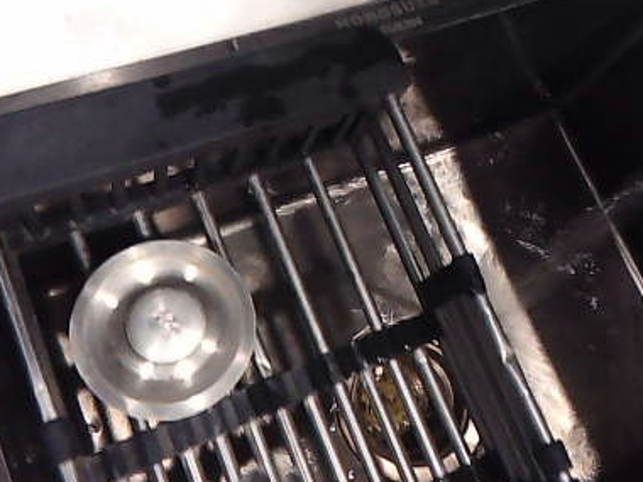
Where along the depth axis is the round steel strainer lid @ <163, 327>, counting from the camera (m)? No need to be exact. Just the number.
0.37

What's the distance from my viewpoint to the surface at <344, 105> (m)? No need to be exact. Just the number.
0.36

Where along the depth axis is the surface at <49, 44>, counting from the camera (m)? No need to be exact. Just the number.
0.34

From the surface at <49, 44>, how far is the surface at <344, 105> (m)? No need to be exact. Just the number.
0.13

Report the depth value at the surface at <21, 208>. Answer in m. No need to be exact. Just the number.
0.33

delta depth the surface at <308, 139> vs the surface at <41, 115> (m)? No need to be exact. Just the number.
0.07

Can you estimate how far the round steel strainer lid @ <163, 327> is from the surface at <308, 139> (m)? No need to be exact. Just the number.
0.12

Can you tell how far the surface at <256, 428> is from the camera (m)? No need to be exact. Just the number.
0.38

